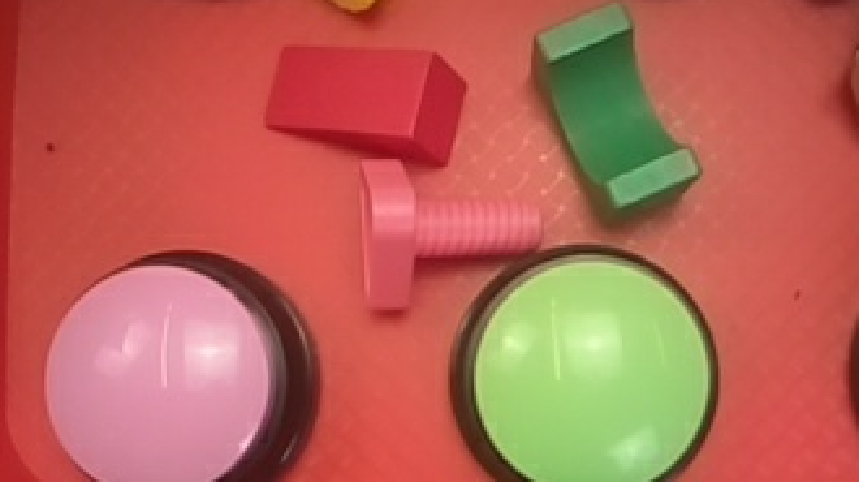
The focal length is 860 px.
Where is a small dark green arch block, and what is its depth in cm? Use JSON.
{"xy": [618, 110], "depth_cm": 28.3}
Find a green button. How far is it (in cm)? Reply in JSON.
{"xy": [584, 373], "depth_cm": 25.8}
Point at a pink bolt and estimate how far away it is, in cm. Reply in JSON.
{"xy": [430, 230], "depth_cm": 26.9}
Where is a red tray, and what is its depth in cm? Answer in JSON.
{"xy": [771, 280], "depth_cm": 29.2}
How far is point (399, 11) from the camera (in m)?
0.294
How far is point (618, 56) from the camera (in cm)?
26.9
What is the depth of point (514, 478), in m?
0.275
